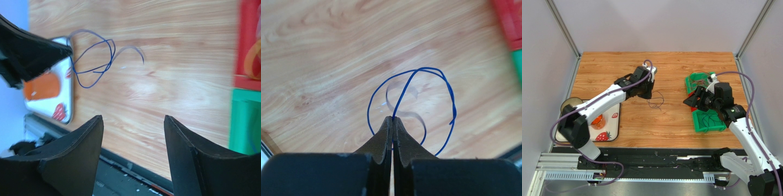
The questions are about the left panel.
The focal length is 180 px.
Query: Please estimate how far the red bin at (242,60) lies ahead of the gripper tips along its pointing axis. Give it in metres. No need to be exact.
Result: 0.09 metres
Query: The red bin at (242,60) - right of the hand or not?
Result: yes
